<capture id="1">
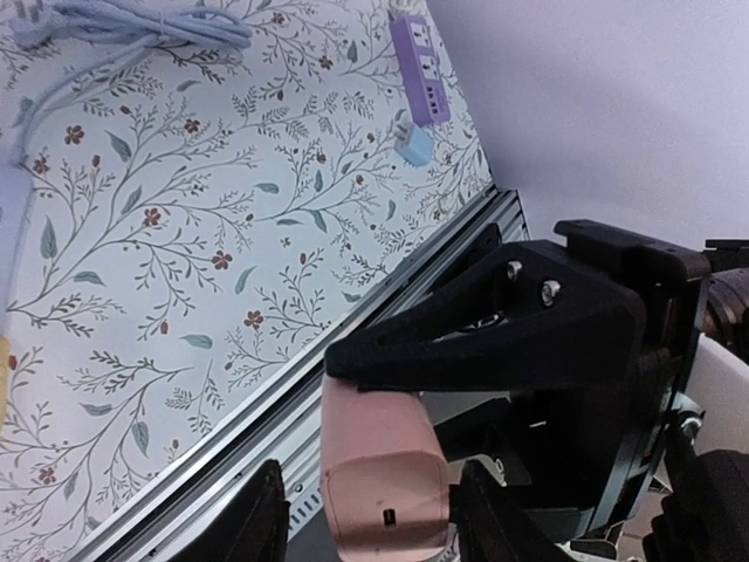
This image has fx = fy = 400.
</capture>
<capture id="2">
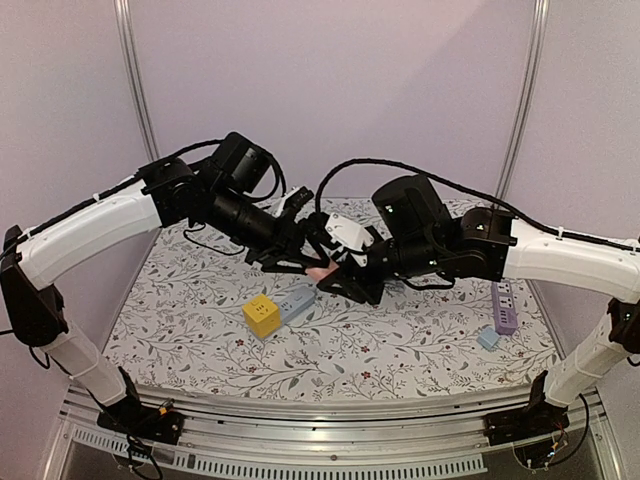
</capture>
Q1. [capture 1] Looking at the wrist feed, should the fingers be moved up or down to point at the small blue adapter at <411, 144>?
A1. I'd say up.

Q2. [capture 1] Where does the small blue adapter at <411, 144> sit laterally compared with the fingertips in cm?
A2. That's 4.8 centimetres right.

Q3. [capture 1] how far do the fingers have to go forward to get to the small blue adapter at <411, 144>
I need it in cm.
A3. Looks like 43.1 centimetres.

